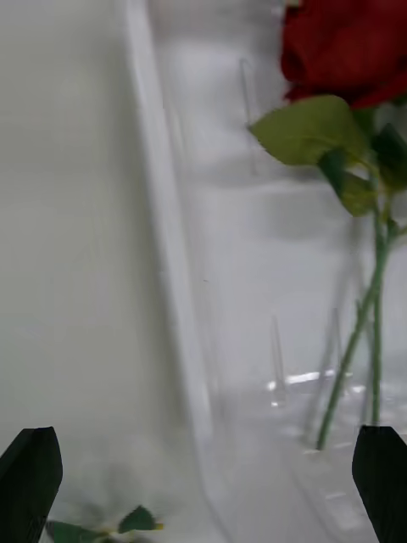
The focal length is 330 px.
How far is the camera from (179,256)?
0.205 m

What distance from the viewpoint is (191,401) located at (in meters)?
0.220

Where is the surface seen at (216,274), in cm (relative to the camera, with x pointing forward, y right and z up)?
(23.7, 1.2, -0.1)

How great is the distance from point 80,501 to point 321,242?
27.7 centimetres

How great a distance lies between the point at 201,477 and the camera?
22.9 centimetres

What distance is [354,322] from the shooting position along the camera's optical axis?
251 mm

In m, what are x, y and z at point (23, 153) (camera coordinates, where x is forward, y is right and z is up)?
(0.221, -0.117, 0.080)

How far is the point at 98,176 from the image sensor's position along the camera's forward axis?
0.227 m

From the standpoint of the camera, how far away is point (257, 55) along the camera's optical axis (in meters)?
0.215

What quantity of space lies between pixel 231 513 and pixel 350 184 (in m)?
0.219

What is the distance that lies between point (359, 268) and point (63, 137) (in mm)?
227

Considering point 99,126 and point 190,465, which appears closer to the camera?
point 99,126

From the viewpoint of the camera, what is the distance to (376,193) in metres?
0.201

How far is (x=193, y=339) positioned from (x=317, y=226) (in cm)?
11.8

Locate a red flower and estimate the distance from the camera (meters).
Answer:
(348,43), 0.165 meters

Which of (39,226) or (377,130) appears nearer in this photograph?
(377,130)

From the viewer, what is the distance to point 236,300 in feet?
0.791
